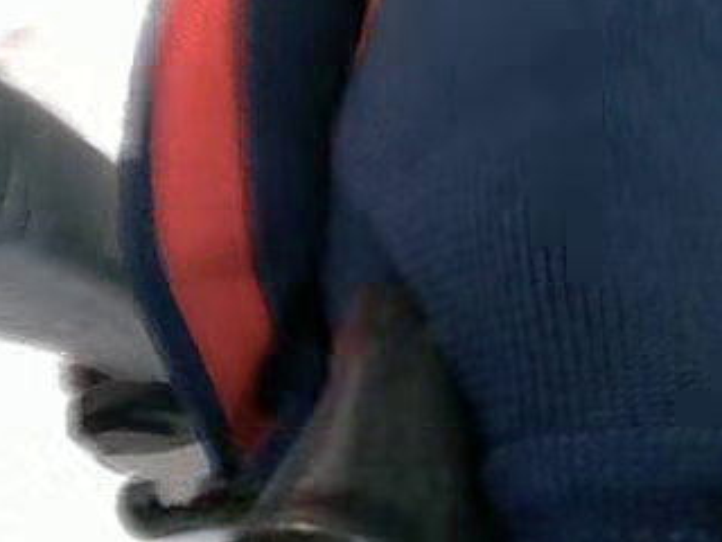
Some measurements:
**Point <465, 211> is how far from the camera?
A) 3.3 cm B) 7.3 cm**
B) 7.3 cm

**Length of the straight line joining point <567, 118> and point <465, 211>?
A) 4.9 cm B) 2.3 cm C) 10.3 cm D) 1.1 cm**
D) 1.1 cm

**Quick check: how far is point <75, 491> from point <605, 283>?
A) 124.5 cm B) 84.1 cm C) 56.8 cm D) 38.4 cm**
B) 84.1 cm

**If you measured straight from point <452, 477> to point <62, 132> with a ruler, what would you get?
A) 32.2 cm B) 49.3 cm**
A) 32.2 cm

